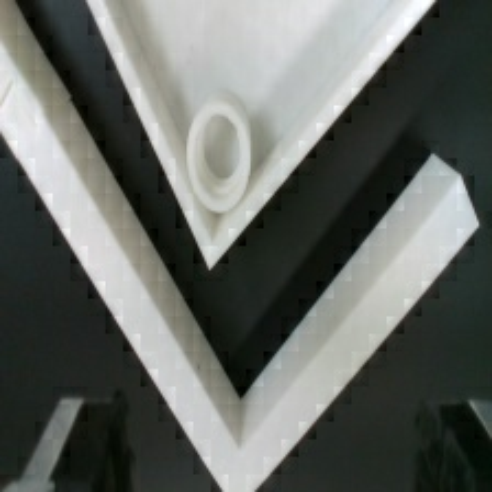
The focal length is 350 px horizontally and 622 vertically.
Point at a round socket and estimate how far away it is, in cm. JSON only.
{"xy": [220, 154], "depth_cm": 20.1}
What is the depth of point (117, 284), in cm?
19.1
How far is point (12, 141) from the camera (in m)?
0.175
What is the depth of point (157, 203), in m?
0.207
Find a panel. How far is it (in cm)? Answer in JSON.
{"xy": [286, 66], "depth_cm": 19.1}
